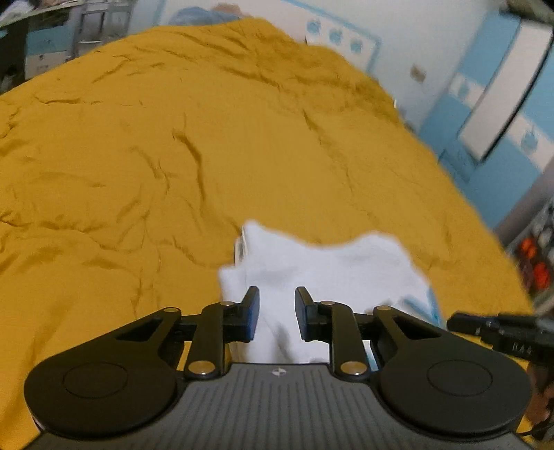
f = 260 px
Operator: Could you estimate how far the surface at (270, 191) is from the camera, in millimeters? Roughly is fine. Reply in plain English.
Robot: Maybe 360 mm.
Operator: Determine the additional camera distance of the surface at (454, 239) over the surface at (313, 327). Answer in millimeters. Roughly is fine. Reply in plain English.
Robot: Close to 372 mm.
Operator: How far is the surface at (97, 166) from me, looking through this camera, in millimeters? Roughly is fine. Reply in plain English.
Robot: Estimated at 263 mm.
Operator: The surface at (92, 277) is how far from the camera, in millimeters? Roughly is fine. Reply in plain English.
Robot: Maybe 177 mm.
